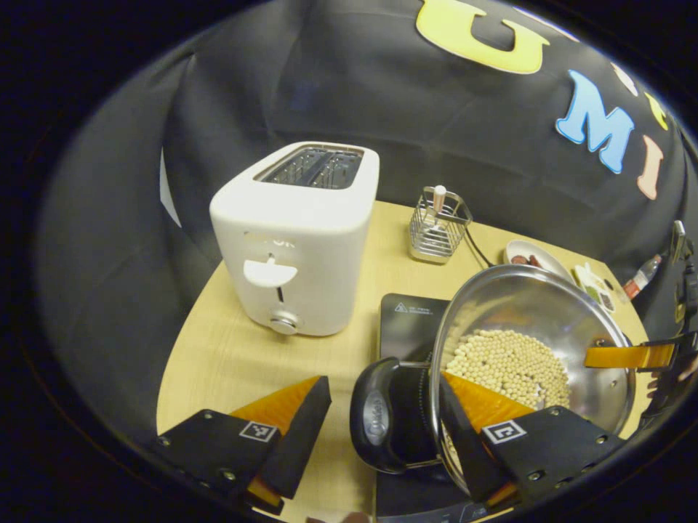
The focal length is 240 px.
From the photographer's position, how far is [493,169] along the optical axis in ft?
1.448

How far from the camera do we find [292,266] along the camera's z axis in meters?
0.167

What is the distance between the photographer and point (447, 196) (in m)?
0.380

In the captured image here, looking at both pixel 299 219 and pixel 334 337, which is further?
pixel 334 337

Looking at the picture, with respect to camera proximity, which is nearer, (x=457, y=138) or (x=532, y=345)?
(x=532, y=345)

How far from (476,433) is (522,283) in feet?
0.624

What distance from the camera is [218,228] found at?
0.155m

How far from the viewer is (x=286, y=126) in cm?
41.6

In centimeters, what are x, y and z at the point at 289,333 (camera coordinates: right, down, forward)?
(-6.5, 8.4, 22.8)

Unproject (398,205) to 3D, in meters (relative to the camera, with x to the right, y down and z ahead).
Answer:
(0.115, -0.151, 0.527)

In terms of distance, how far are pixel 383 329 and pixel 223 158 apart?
1.855 feet

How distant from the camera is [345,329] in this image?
0.879ft

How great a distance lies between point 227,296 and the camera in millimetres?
281

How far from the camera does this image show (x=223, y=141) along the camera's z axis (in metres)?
0.431

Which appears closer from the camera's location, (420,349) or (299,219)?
(299,219)

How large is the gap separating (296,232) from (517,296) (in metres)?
0.225

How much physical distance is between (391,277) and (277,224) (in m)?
0.235
